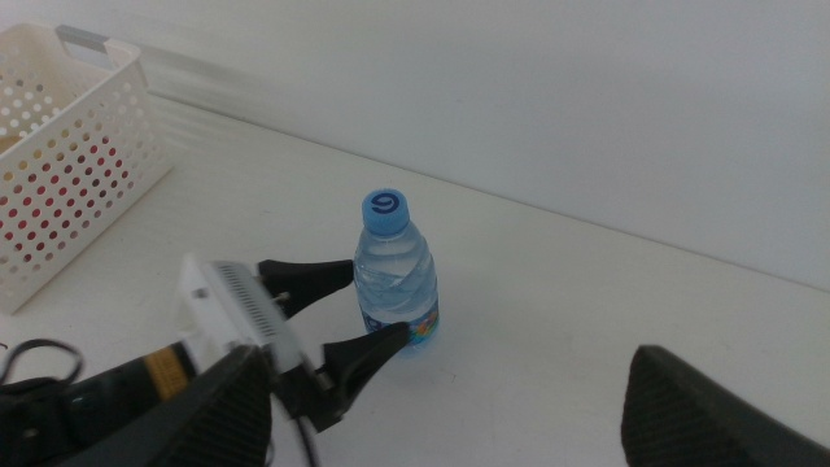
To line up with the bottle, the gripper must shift left.
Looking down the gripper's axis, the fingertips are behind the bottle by two hundred seventy-nine millimetres.
